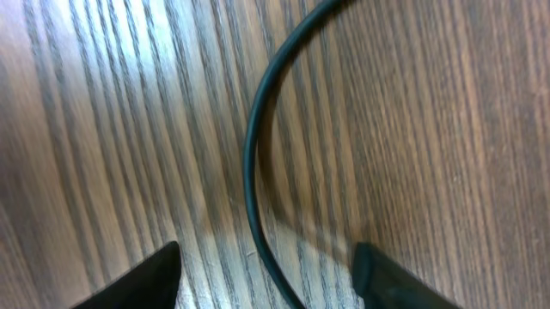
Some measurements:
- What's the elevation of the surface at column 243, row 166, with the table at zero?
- Its height is 0.000m.
